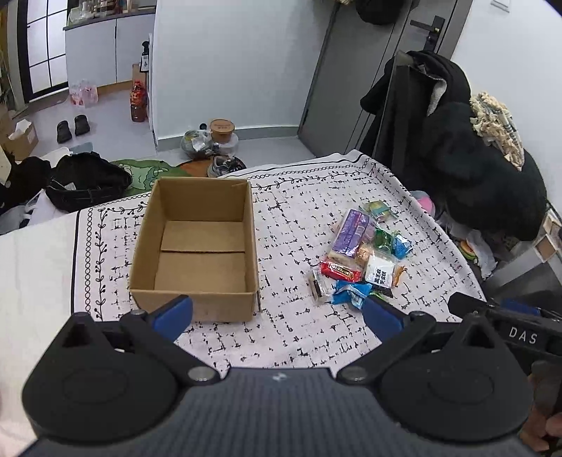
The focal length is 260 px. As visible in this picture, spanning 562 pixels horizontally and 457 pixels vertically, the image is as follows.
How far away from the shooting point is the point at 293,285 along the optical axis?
40.6cm

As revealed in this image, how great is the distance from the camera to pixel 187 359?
0.065 m

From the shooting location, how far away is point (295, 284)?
16.00 inches

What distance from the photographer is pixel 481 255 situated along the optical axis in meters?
0.549

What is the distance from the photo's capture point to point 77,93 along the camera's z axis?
4.724 feet

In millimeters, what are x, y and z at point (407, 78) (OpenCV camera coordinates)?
(290, -348, 457)

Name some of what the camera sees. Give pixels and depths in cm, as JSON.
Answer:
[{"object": "black-and-white cloth", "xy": [292, 211], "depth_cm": 50.6}, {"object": "empty open cardboard box", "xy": [197, 246], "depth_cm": 41.4}]

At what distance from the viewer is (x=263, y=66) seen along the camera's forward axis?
1.209m

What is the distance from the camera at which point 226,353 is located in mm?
314

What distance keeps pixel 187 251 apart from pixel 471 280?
1.783ft

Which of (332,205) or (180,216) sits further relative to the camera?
(332,205)

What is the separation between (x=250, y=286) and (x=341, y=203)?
0.994ft

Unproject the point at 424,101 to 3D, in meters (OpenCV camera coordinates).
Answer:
(0.392, -0.354, 0.555)

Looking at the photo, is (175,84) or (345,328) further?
(175,84)

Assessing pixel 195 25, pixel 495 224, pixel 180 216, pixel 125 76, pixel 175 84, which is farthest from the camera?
pixel 125 76

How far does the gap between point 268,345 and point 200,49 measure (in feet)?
4.240

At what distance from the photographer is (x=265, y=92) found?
134.1 centimetres

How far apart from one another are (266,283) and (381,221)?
11.44 inches
